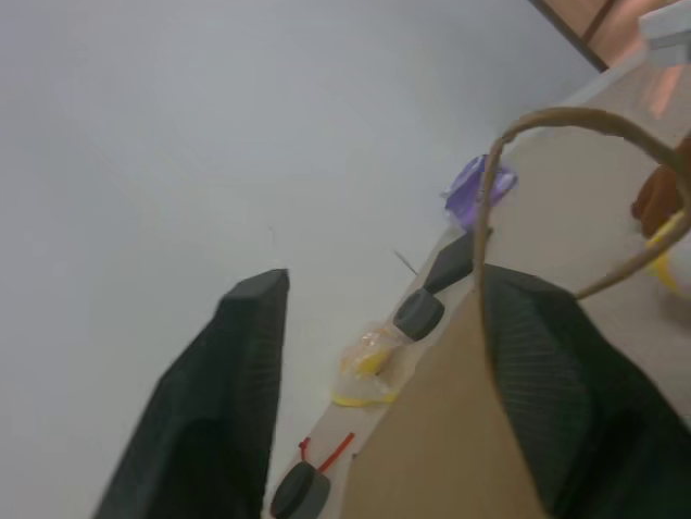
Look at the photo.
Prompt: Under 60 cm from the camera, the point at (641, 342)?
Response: yes

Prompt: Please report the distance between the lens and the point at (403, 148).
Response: about 83.0 cm

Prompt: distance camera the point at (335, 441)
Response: about 54.9 cm

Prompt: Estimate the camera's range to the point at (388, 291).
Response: about 74.5 cm

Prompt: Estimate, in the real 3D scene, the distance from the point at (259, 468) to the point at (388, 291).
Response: about 67.6 cm

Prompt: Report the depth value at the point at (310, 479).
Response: about 47.1 cm

